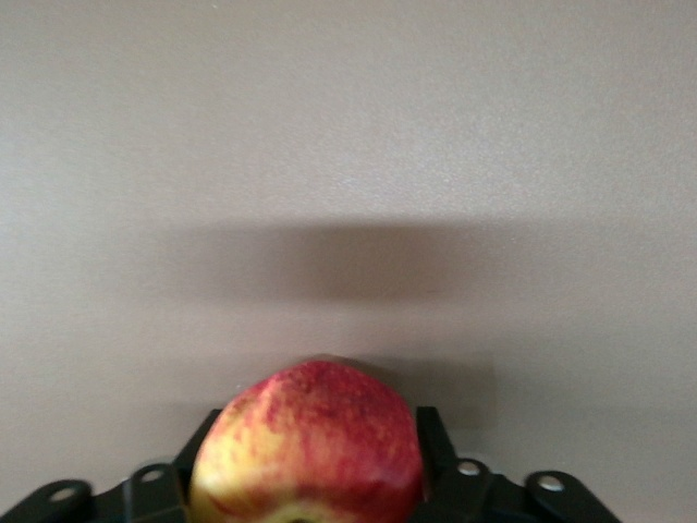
Prompt: Would you say the apple at 312,448 sits under 8.9 inches away from the camera? Answer yes or no.
Response: Yes.

Prompt: Would you say pixel 428,428 sits under 3 inches away from the camera? Answer yes or no.
Response: No.

Prompt: Would you say pixel 293,17 sits under 10 inches away from the camera? Answer yes or no.
Response: Yes.

Prompt: Would you say pixel 173,295 sits under 10 inches away from the camera? Answer yes or no.
Response: Yes.

